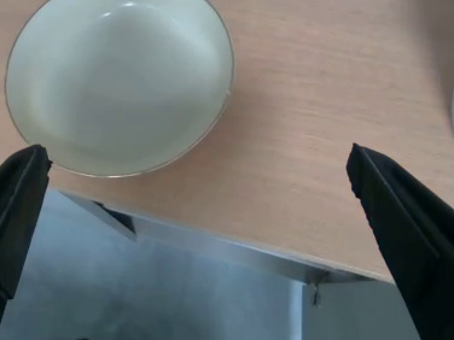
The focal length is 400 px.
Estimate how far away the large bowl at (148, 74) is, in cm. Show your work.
Real span ≈ 13.4 cm
Opposite edges: (7, 74), (232, 74)
Span in the image = 232 - 7 = 225 px
Depth = focal length · real span / span in the image = 400 · 13.4 / 225 = 23.8 cm
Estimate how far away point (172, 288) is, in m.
0.916
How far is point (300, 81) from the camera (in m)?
0.243
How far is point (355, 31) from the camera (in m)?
0.245
